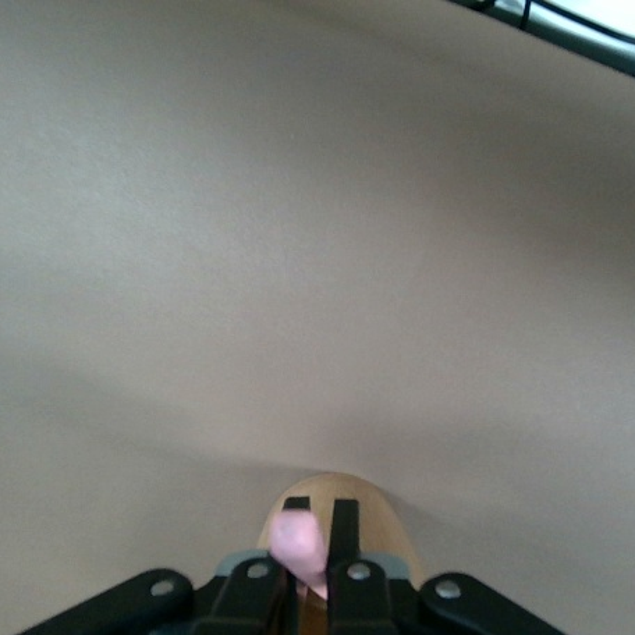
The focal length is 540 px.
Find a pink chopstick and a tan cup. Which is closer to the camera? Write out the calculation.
Pink chopstick: pixel (295, 549), depth ≈ 12.9 cm
Tan cup: pixel (379, 527), depth ≈ 28.9 cm
Depths: 12.9 < 28.9
Closer to the camera: pink chopstick
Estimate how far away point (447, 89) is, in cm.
31.0
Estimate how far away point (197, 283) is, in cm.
30.4
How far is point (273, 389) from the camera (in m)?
0.308
